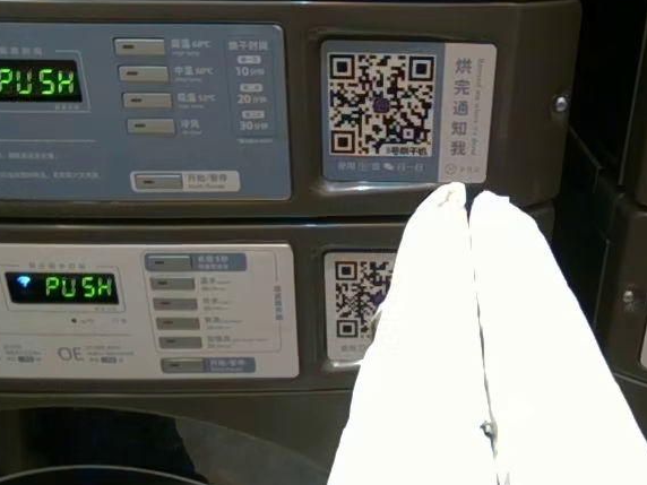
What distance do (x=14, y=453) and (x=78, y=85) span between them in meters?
0.311

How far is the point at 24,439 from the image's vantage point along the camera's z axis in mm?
584

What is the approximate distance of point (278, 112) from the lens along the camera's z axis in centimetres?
43.7

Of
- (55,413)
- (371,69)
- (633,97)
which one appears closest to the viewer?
(371,69)

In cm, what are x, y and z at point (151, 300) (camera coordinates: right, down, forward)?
(-11.1, 3.8, 50.0)

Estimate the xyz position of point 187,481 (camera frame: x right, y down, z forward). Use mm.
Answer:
(-105, 187, 593)

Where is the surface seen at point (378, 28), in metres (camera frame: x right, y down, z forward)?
(0.031, -0.118, 0.416)

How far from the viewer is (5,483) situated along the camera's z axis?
0.611m

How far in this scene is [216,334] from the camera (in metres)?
0.510

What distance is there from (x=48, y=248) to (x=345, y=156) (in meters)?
0.196

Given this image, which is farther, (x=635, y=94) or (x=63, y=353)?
(x=63, y=353)

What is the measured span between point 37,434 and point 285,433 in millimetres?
188

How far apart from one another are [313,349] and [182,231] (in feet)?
0.397

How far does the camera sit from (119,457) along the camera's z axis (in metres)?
0.586

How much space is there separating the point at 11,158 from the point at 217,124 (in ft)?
0.407

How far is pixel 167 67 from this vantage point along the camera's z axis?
0.428m

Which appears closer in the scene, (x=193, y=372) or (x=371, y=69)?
(x=371, y=69)

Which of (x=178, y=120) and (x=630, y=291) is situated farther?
(x=630, y=291)

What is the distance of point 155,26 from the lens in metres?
0.419

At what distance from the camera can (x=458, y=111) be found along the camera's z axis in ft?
1.440

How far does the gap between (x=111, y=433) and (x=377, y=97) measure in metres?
0.326

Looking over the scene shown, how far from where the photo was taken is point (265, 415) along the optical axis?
1.782ft

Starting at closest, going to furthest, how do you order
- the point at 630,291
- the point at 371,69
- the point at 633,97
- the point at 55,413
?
the point at 371,69 < the point at 633,97 < the point at 630,291 < the point at 55,413
